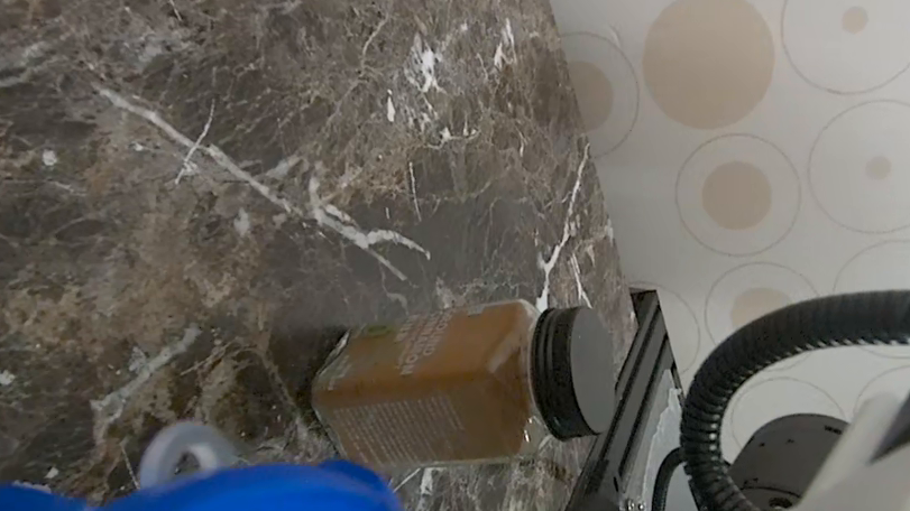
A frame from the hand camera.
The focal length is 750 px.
- How far does the brown jar extend at its longest?
- approximately 11.0 cm
- What distance is the brown jar from the camera at?
- approximately 26.0 cm
